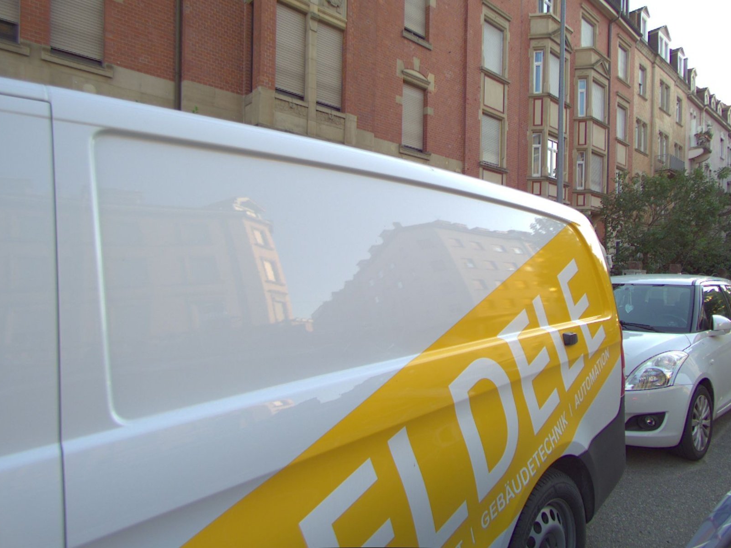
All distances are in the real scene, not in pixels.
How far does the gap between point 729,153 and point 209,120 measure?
54161 millimetres

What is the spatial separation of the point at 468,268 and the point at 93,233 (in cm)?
126

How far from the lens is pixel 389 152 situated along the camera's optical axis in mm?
1536

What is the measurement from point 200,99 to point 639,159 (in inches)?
1279

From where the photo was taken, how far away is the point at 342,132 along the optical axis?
1336 mm

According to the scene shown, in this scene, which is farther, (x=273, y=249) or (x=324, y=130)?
(x=324, y=130)

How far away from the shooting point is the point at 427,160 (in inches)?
64.7

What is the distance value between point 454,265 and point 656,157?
34054 millimetres

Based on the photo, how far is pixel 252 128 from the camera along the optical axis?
1295 millimetres

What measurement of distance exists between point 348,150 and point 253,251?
0.45 m

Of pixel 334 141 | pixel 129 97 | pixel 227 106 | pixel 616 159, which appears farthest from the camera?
pixel 616 159

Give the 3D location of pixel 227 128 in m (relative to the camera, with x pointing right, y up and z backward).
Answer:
(-0.34, 0.35, -1.14)

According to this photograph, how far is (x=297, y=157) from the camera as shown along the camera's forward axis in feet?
4.24

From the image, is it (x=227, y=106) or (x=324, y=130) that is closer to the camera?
(x=227, y=106)

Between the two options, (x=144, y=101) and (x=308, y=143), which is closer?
(x=144, y=101)

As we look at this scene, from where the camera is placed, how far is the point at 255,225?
3.71 feet

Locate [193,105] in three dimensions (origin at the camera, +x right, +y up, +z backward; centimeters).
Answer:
(-41, 39, -110)

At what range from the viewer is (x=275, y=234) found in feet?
3.91

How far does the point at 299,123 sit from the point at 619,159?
29.0 m

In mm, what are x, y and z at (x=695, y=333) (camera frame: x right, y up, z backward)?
(2896, -505, -3917)

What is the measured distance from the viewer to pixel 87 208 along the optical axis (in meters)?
1.08

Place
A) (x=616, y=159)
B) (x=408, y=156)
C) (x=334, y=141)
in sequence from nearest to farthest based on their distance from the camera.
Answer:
1. (x=334, y=141)
2. (x=408, y=156)
3. (x=616, y=159)

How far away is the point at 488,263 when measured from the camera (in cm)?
171
